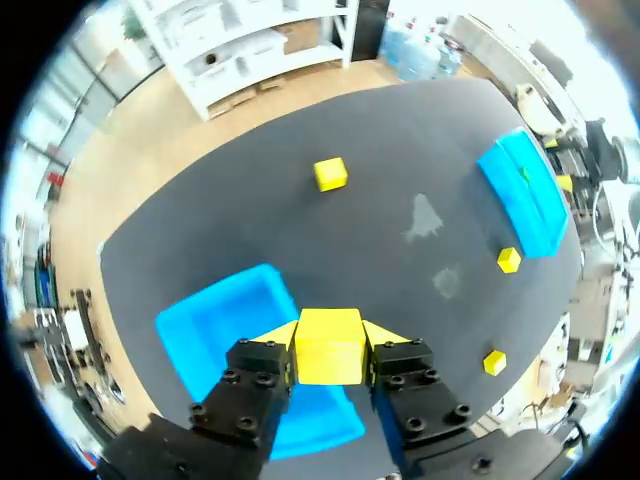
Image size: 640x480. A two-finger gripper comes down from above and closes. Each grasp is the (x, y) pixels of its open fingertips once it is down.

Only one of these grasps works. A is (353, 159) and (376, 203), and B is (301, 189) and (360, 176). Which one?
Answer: B

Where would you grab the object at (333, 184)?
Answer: [[309, 183], [349, 172]]

